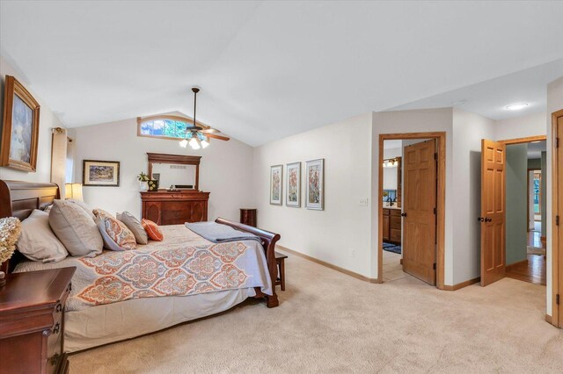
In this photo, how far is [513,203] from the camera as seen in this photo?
179 inches

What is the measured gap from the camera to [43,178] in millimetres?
3492

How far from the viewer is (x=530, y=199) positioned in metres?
9.52

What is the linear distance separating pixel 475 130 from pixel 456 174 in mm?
748

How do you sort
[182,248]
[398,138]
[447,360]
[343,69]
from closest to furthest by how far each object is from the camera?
[447,360] → [182,248] → [343,69] → [398,138]

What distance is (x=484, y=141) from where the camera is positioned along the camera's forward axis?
3684mm

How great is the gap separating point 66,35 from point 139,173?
4255 millimetres

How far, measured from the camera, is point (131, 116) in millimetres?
5680

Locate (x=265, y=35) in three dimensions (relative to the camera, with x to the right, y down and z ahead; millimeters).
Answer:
(-163, -1524, 2812)

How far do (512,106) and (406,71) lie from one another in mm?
1640

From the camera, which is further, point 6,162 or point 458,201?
point 458,201

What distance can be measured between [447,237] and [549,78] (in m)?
1.97

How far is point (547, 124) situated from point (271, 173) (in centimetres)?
466

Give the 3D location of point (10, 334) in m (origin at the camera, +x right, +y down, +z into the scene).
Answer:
(-1.13, 0.61, 1.17)

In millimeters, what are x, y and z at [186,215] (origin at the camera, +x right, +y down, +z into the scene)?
(-2111, 632, 6195)

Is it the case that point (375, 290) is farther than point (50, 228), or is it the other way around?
point (375, 290)

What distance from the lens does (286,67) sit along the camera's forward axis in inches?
131

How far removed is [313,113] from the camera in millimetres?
4480

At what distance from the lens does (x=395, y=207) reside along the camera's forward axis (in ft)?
21.4

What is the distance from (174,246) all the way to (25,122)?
6.15ft

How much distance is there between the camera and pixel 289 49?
9.75 feet

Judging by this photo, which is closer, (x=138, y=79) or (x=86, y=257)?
(x=86, y=257)

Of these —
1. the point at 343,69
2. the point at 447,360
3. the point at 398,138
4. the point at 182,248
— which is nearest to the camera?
the point at 447,360
